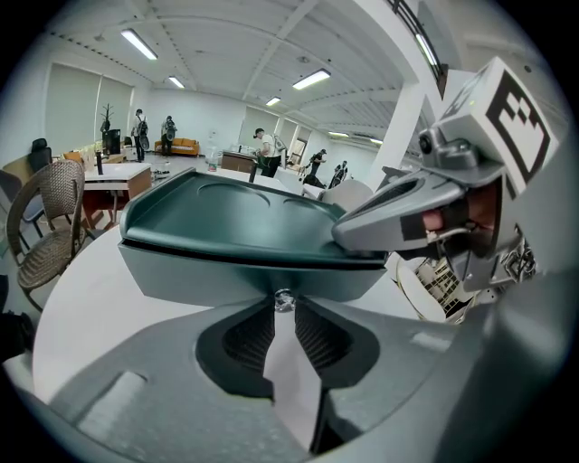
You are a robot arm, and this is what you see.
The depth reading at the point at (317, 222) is 6.5 in.
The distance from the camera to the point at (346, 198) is 40.0 in.
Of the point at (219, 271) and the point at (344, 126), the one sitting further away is the point at (344, 126).
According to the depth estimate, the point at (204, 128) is 167.3 in from the camera.
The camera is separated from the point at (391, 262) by 37.1 in.
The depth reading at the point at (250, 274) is 3.9 in.
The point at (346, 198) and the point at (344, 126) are 202.8 in apart.
